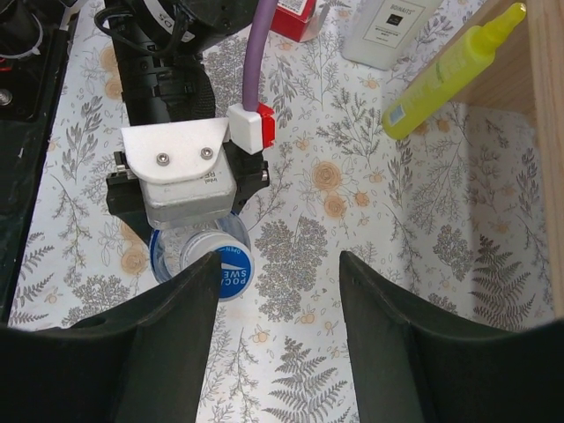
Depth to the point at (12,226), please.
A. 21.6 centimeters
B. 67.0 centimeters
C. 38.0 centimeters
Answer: C
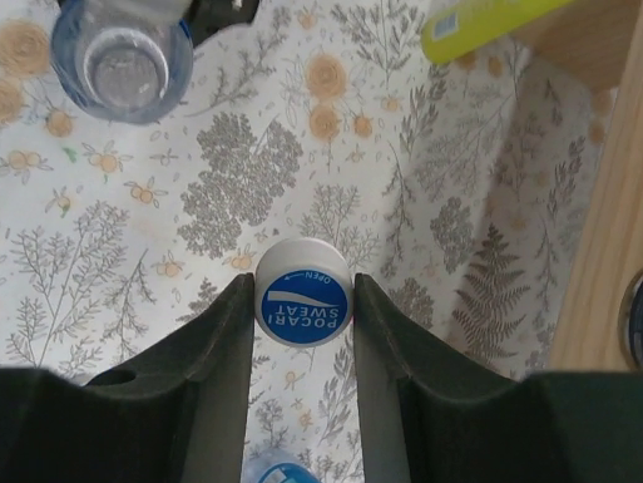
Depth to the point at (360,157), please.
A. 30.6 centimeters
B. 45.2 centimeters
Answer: B
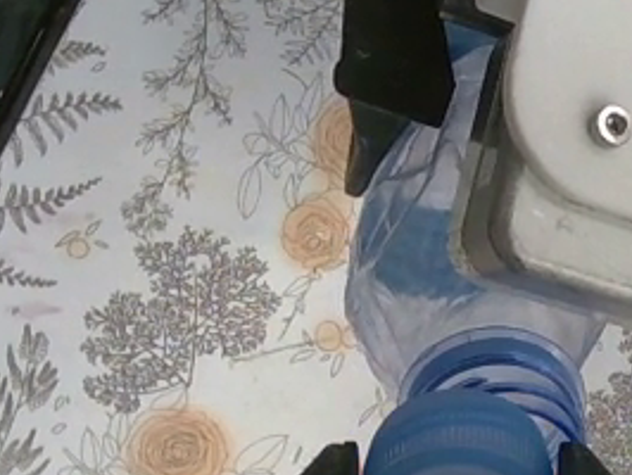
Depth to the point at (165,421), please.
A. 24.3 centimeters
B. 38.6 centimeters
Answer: B
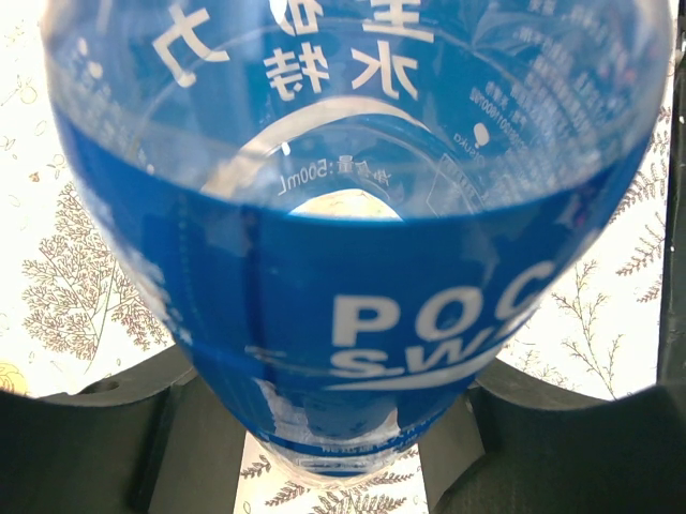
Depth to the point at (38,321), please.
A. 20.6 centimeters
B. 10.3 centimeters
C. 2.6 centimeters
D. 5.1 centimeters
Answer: A
